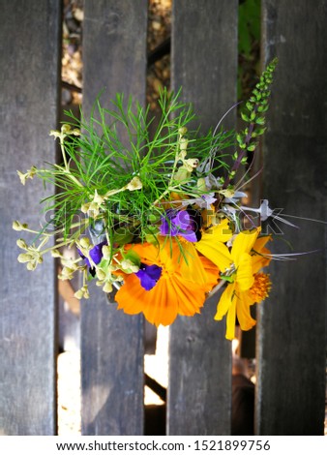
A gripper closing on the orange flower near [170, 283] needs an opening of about 59 mm.
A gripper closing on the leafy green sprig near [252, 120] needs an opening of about 13 mm.
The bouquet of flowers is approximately 148 mm in width.
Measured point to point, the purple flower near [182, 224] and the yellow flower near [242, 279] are 49 mm apart.
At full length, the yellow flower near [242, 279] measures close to 64 mm.
